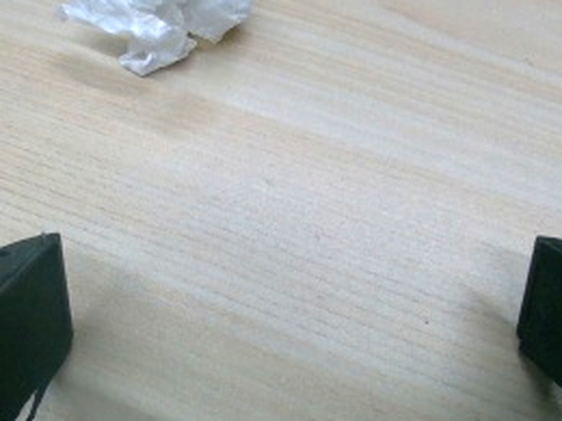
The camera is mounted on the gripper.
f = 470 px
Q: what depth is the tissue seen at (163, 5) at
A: Roughly 4.5 inches from the viewpoint.
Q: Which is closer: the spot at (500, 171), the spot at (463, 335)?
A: The spot at (463, 335) is the nearer one.
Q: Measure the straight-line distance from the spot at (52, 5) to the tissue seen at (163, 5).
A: It's about 2.0 inches.
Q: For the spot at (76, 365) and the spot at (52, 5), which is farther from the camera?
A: The spot at (52, 5) is the more distant one.
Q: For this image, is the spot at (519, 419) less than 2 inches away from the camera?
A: No.
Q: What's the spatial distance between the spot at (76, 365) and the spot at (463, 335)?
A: I get 3.2 inches.
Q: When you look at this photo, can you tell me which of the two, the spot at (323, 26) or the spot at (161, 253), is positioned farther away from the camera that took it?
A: The spot at (323, 26) is further.
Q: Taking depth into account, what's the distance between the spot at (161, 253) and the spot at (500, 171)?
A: About 3.4 inches.
